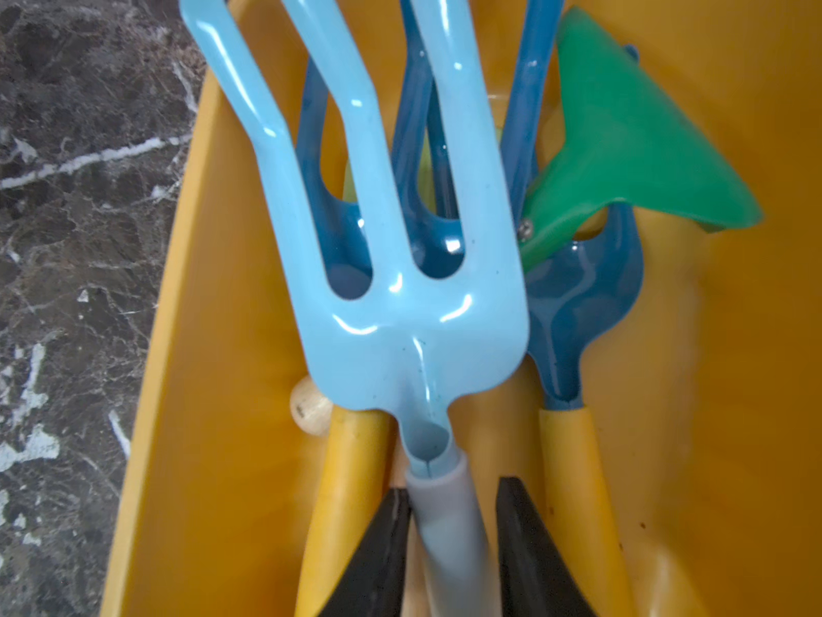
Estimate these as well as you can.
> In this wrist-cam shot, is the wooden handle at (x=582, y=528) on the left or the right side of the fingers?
right
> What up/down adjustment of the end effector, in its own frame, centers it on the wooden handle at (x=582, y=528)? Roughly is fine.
down 1cm
